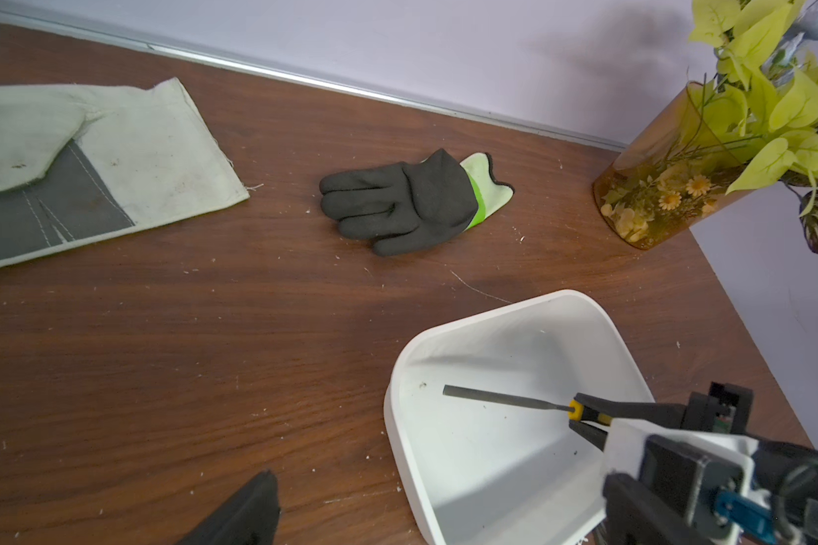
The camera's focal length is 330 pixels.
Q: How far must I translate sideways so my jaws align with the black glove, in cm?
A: left 4
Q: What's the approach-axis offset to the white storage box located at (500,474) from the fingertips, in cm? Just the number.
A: 13
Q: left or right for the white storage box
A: right
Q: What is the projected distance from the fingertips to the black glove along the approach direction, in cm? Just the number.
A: 28
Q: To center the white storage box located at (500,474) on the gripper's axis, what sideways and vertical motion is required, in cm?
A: right 6, down 18
